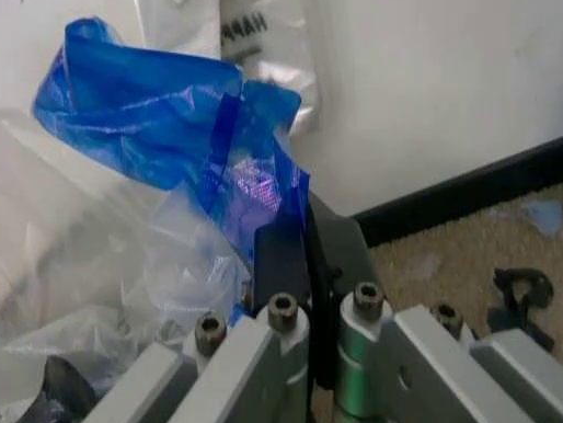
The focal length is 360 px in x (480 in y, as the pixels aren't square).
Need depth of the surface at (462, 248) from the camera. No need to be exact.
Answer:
25 inches
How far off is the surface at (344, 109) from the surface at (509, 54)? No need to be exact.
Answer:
9 inches
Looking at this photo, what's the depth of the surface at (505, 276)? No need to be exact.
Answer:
23 inches
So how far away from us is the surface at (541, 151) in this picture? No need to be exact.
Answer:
23 inches
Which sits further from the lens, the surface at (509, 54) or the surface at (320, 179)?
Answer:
The surface at (320, 179)
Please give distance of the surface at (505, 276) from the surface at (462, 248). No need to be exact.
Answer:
3 inches
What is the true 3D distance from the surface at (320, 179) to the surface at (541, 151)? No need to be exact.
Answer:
14 inches
